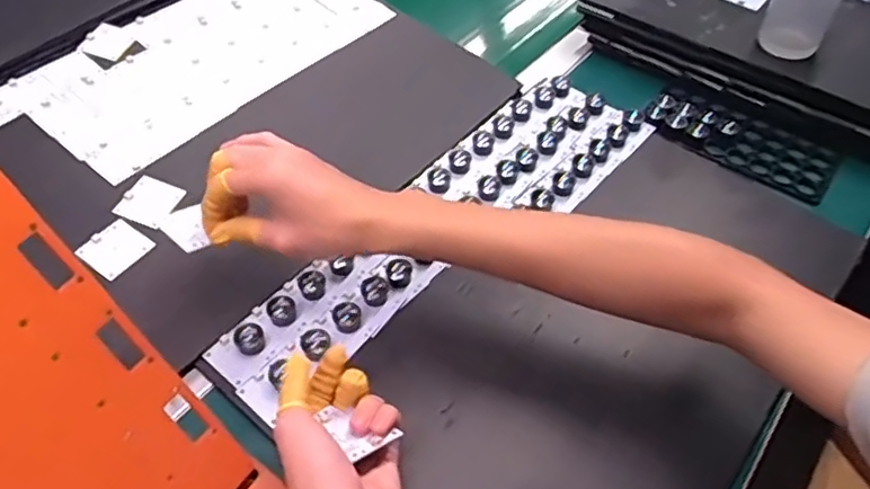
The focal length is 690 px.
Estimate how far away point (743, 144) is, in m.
0.721
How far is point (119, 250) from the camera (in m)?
0.583
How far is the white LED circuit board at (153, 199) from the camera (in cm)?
62.0
